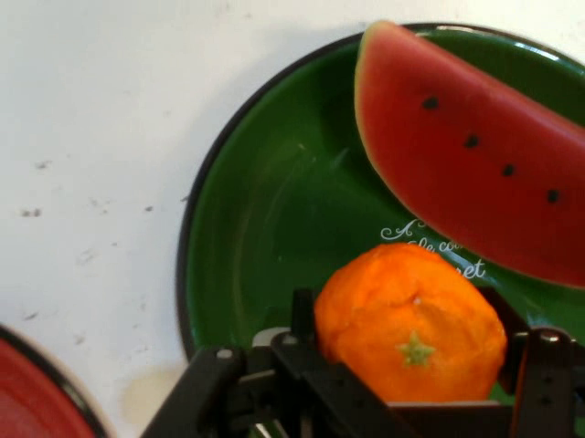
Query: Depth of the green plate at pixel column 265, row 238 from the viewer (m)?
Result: Around 0.259 m.
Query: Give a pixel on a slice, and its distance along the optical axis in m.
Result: column 475, row 154, 0.214 m
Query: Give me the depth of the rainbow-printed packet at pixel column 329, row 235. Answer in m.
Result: No rainbow-printed packet visible.
